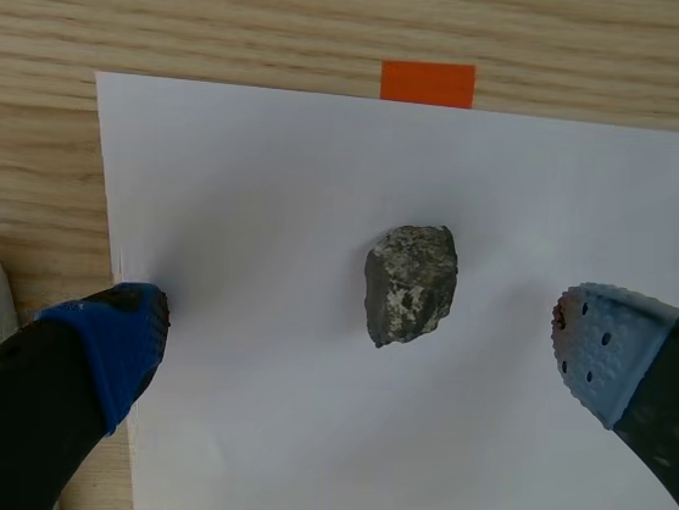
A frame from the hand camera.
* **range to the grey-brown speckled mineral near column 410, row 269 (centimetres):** 10
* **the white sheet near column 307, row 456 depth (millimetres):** 147
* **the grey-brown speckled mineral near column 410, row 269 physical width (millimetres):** 20
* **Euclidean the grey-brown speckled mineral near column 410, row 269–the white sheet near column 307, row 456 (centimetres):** 7
